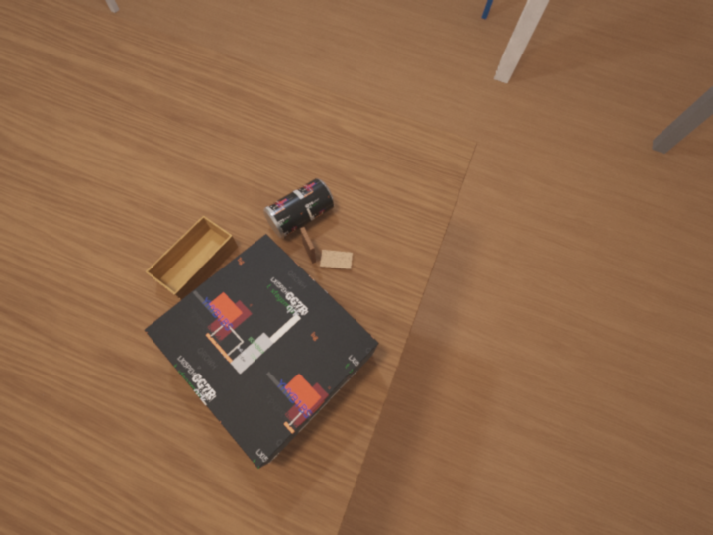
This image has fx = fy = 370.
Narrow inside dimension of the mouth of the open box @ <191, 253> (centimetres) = 6.4
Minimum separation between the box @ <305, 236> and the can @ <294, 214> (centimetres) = 1.8
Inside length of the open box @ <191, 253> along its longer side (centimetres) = 13.3
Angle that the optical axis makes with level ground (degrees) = 66
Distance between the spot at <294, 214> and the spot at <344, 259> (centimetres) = 12.2
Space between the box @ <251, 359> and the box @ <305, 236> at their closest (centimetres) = 4.3
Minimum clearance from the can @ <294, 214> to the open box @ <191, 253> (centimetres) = 7.2
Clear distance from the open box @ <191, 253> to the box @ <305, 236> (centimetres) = 12.2
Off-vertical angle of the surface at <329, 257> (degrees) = 90
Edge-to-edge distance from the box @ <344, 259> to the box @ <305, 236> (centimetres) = 0.9
